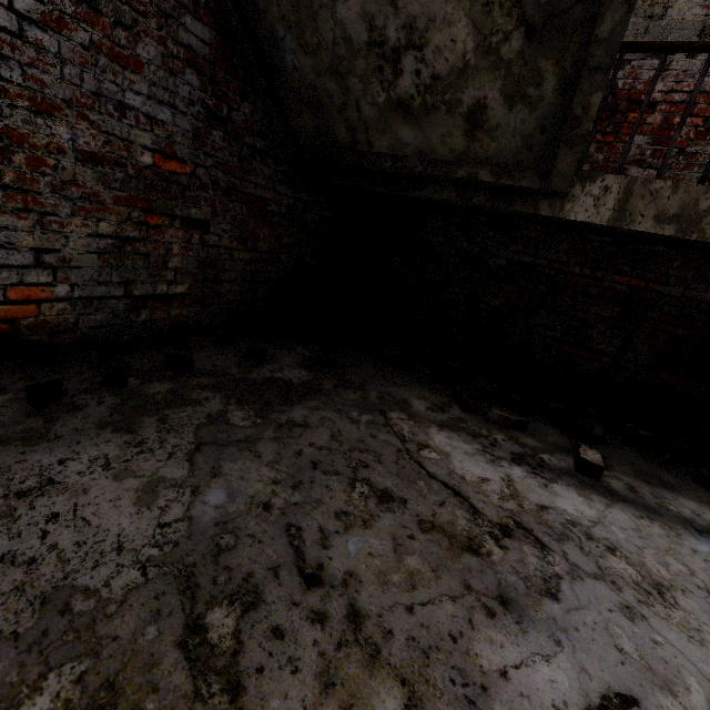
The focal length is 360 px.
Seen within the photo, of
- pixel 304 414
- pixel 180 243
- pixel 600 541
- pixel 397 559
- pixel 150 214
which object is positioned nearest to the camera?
pixel 397 559

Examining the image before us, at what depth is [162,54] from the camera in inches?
84.8

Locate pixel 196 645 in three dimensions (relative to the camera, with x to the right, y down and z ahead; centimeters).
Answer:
(-40, 73, 89)

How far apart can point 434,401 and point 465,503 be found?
44.0 inches

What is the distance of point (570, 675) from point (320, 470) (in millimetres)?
1062

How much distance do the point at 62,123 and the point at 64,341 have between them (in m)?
1.20

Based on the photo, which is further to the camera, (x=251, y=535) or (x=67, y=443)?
(x=67, y=443)

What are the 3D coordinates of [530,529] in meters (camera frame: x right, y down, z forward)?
(0.77, 0.77, 1.56)

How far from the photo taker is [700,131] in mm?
3332

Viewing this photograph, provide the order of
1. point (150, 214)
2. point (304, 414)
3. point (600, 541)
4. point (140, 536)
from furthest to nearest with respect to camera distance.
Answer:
1. point (150, 214)
2. point (304, 414)
3. point (600, 541)
4. point (140, 536)

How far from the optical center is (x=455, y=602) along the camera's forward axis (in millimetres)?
1148

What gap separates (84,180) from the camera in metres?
2.02

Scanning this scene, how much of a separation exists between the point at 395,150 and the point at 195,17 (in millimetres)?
1540

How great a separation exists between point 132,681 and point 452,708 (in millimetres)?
756

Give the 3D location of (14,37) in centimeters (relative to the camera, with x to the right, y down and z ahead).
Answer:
(-154, -144, 161)

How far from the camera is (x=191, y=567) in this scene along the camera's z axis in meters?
1.07

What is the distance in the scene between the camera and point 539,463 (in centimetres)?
214

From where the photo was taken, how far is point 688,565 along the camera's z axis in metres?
1.56

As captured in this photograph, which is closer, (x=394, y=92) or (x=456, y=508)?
(x=456, y=508)

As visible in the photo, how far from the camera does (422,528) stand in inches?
56.1

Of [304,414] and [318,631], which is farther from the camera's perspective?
[304,414]

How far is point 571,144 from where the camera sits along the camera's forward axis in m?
2.13

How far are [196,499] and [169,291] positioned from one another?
192 centimetres
